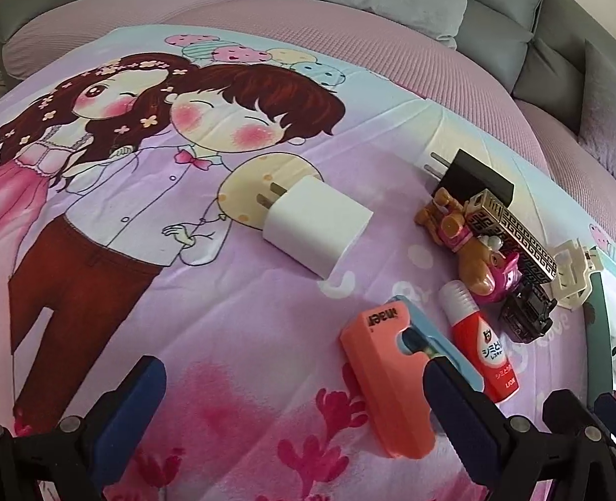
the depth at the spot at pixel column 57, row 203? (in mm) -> about 141 mm
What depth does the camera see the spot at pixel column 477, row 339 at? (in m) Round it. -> about 0.14 m
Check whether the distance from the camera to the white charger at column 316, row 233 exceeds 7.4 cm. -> yep
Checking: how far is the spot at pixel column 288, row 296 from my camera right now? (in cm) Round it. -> about 15 cm
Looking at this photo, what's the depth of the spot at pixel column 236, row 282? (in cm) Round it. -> about 14 cm
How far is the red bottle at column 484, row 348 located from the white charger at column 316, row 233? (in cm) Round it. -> about 11 cm
